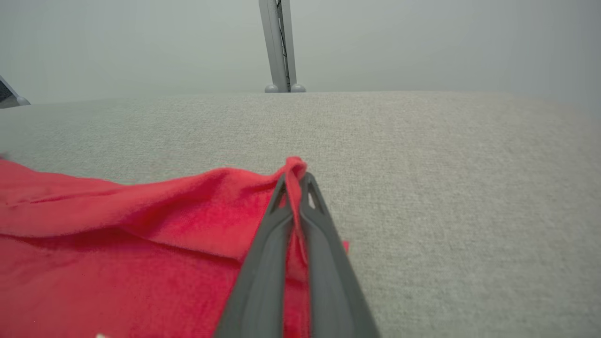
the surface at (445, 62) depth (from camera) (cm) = 48.8
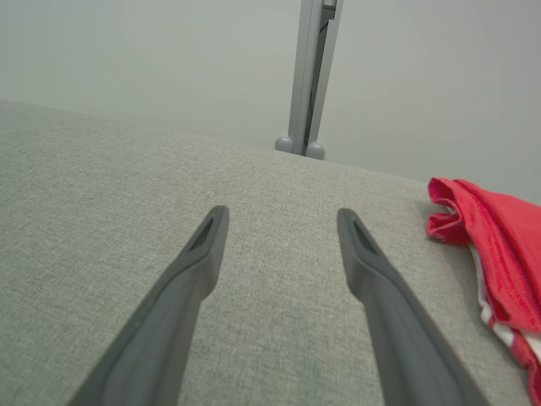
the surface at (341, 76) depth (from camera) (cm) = 48.2
